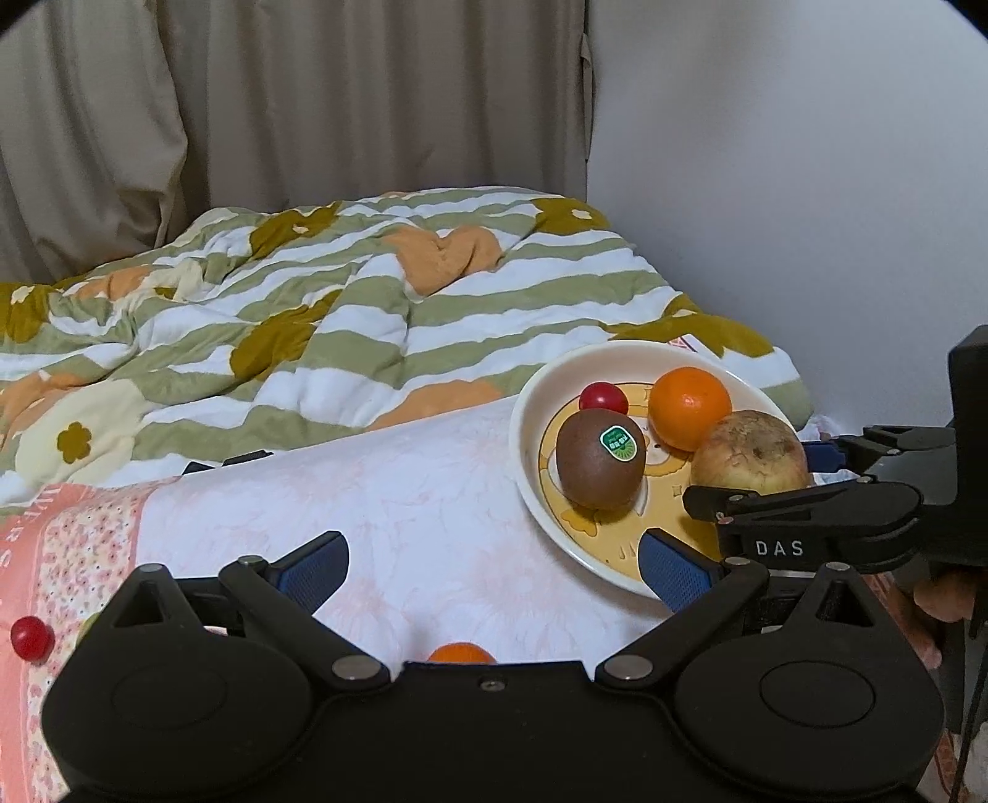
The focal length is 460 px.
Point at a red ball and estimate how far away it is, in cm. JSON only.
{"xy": [598, 394], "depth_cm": 29.6}
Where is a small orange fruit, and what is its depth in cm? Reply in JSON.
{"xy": [687, 399], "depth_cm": 27.7}
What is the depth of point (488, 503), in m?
0.273
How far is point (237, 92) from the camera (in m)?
0.802
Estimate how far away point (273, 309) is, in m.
0.725
